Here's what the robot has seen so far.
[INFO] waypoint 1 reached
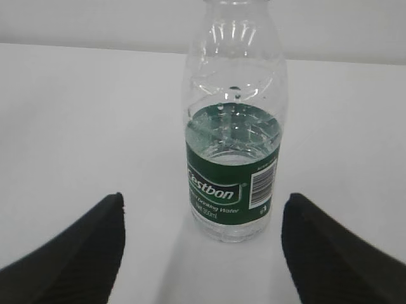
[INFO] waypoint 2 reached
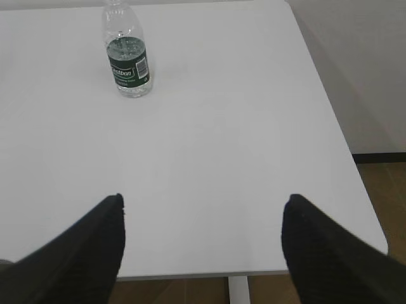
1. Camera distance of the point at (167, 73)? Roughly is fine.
22 in
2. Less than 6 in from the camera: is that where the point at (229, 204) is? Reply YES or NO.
NO
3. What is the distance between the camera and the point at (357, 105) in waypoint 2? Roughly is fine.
39 in
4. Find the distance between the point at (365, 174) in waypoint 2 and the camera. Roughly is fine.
51 in
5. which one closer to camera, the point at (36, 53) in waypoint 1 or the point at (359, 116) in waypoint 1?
the point at (359, 116) in waypoint 1
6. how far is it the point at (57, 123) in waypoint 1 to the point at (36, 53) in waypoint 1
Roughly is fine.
9 in
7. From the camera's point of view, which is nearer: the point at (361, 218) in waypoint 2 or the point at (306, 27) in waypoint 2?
the point at (361, 218) in waypoint 2
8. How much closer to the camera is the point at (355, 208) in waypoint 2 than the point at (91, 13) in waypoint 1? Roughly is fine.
4 in
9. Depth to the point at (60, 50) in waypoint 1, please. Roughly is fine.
20 in
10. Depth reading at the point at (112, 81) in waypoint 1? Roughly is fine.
16 in
